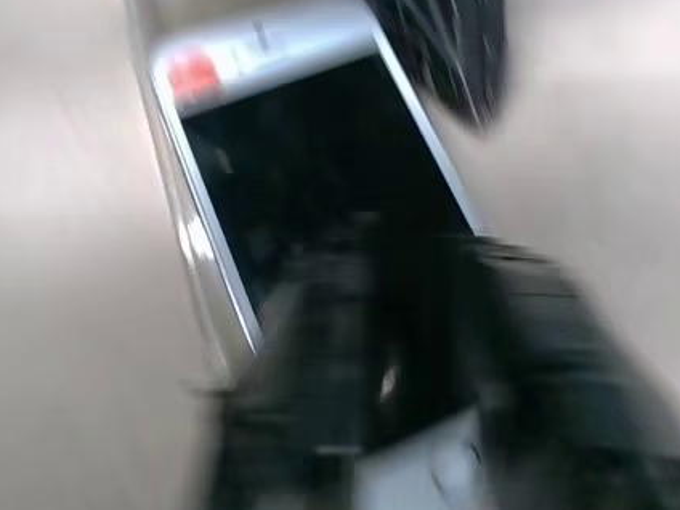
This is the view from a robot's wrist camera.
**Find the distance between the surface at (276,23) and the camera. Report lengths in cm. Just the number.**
14.3

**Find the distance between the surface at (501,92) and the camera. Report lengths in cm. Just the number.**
14.7

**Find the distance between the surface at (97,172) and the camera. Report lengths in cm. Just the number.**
14.3

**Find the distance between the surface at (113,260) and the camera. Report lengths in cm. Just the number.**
13.9

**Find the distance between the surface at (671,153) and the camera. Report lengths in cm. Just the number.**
15.1

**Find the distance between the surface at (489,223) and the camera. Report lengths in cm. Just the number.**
14.3

